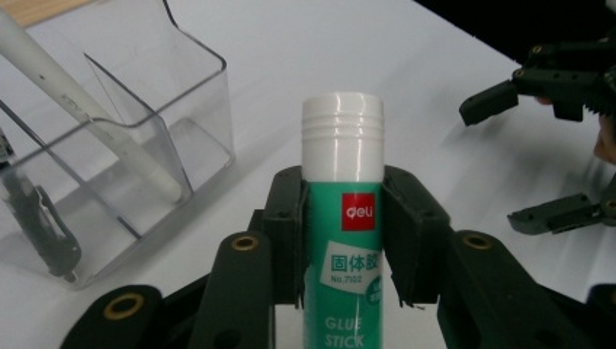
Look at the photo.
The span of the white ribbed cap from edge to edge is 0.023 m.
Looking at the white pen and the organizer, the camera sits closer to the white pen.
